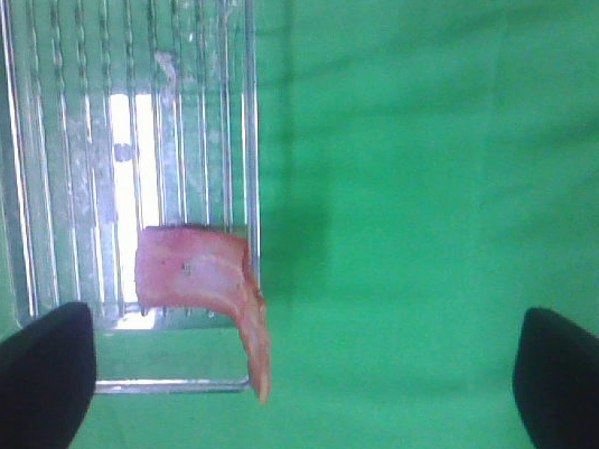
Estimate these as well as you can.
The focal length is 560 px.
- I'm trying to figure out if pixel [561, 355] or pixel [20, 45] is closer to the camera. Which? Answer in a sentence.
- Comparing pixel [561, 355] and pixel [20, 45], the smaller distance from the camera belongs to pixel [561, 355].
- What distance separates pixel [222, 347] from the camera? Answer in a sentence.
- Along the camera's viewing axis, pixel [222, 347] is 297 mm out.
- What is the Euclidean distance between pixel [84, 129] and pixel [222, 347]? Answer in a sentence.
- The direct distance between pixel [84, 129] and pixel [222, 347] works out to 129 mm.
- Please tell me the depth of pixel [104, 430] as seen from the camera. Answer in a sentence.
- From the viewpoint of this photo, pixel [104, 430] is 308 mm away.
